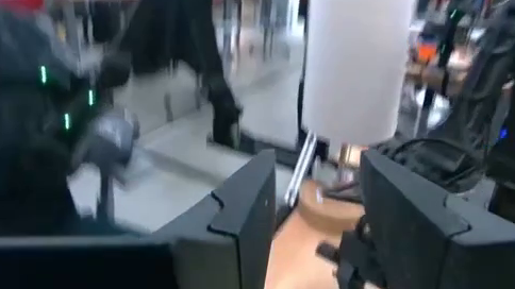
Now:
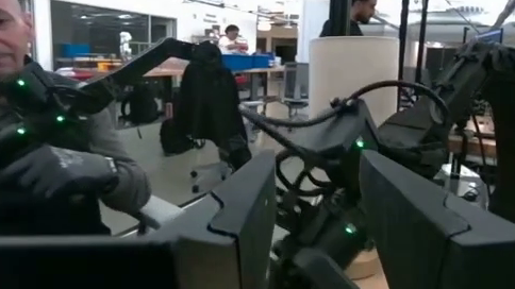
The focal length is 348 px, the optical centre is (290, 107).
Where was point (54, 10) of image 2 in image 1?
out of view
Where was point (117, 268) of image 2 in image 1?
on the gripper
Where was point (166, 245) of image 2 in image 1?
on the gripper
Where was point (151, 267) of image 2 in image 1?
on the gripper
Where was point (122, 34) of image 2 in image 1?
out of view
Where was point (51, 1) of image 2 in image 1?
out of view
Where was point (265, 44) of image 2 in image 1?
out of view
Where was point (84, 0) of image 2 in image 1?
out of view
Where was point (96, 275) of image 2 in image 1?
on the gripper
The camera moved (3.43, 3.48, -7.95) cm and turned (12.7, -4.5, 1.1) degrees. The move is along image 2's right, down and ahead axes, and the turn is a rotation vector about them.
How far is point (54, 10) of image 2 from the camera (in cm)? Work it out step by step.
Match in image 1: out of view, so can't triangulate
Depth ≈ 442.0 cm
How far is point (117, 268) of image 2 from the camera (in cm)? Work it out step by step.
Match in image 1: it moves with the camera, so can't triangulate
Depth ≈ 3.4 cm
